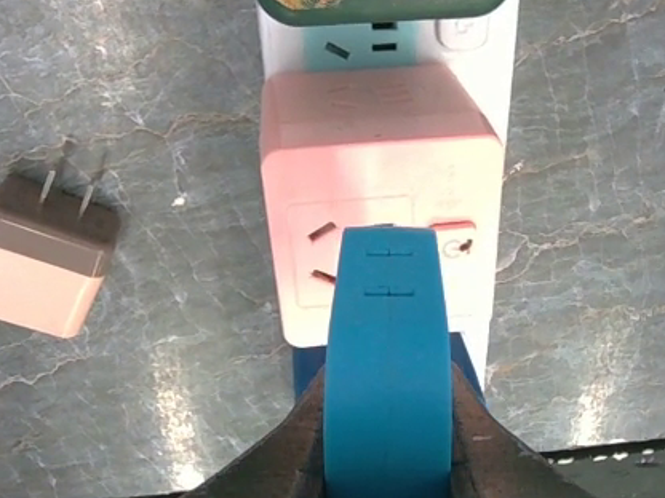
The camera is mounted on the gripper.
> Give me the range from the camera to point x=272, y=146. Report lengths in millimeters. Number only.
165
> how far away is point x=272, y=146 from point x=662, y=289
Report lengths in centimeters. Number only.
22.6
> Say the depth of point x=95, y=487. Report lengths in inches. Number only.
13.2
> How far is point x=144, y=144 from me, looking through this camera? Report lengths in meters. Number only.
0.252
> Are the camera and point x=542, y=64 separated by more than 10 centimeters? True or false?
true
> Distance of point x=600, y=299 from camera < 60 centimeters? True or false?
true
